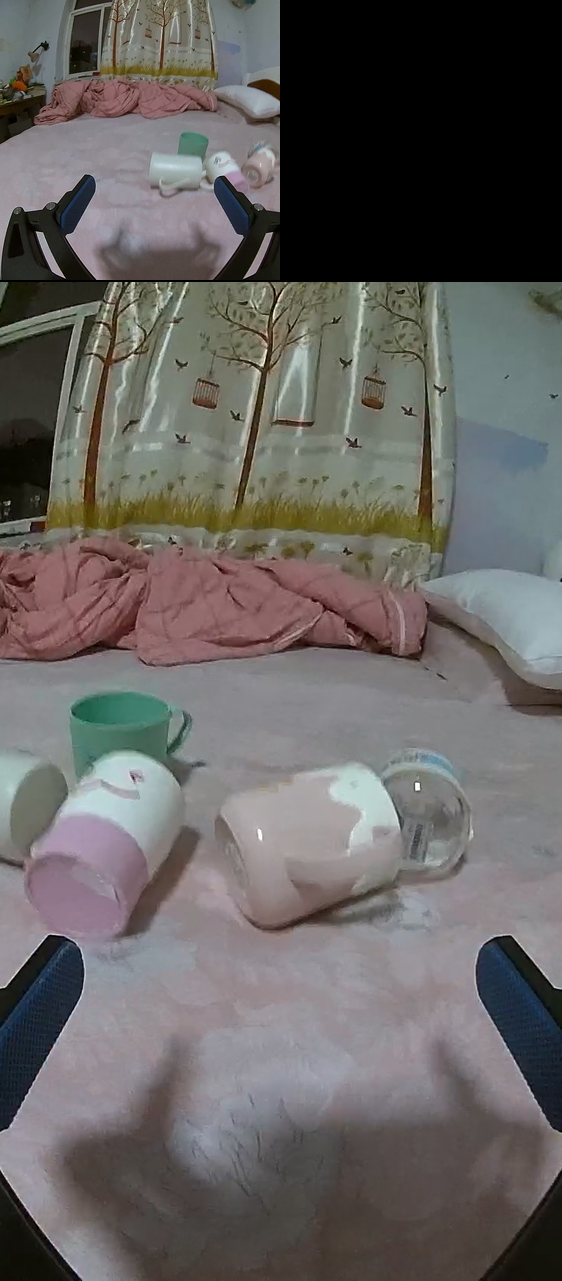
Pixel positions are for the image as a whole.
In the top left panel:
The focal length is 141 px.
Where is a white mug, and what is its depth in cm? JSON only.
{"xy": [174, 171], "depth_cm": 28.1}
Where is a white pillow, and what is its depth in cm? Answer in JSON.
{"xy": [250, 101], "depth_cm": 79.9}
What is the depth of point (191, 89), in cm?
120.0
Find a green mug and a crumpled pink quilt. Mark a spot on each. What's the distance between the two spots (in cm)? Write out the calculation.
Green mug: pixel (192, 146), depth ≈ 38.0 cm
Crumpled pink quilt: pixel (126, 101), depth ≈ 101.8 cm
Difference across the image ≈ 41.7 cm
Depth difference = 101.8 − 38.0 = 63.8 cm
Distance = √(difference across the image² + depth difference²) = √(41.7² + 63.8²) = 76.2 cm
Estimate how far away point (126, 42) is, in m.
1.14
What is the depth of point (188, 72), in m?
1.24
